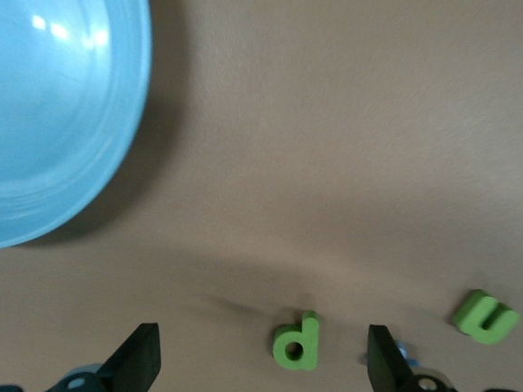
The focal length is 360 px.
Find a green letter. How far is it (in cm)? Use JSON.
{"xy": [299, 337], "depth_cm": 19.0}
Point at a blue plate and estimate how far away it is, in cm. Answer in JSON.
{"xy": [70, 48], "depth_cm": 16.4}
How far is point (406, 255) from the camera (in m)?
0.185
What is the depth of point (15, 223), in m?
0.167
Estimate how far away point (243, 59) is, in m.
0.168
